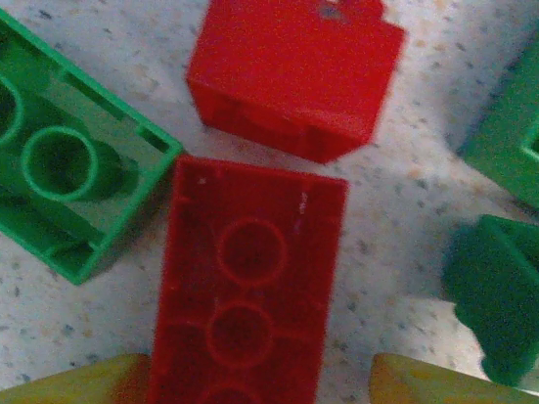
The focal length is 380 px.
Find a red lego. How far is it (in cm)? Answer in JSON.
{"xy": [251, 245], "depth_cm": 7.6}
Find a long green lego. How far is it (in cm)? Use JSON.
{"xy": [517, 147], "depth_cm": 7.2}
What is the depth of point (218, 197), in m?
0.074
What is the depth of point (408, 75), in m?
0.091
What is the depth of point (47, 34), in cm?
8.6
